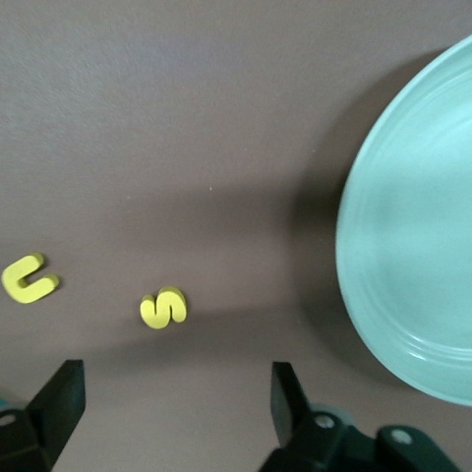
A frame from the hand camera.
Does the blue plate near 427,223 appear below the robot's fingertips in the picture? no
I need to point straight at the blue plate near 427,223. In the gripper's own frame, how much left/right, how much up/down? right: 13.1 centimetres; up: 6.2 centimetres
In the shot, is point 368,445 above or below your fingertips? below
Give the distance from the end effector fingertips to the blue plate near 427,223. roughly 15.2 centimetres
